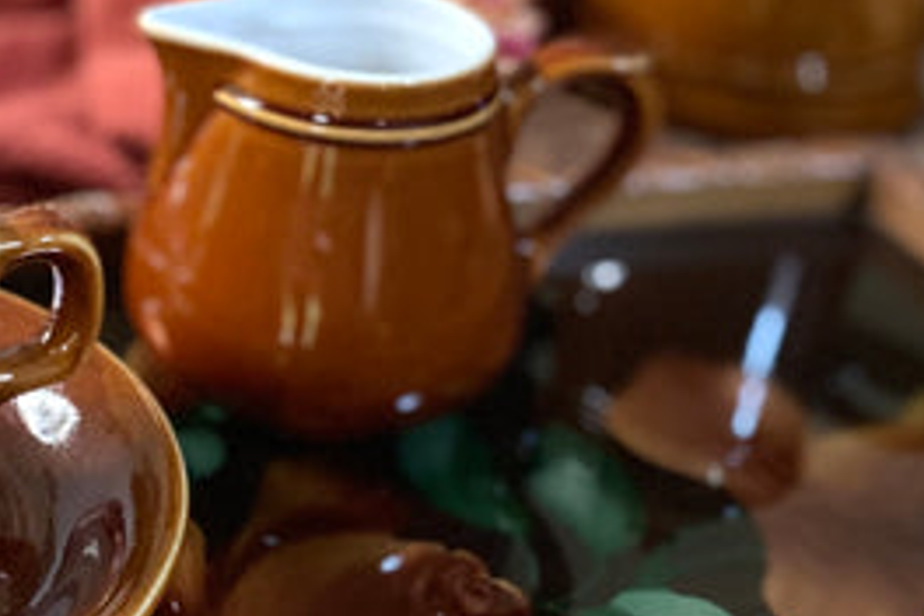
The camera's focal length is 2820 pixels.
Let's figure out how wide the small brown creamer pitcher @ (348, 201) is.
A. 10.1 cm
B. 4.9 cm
A

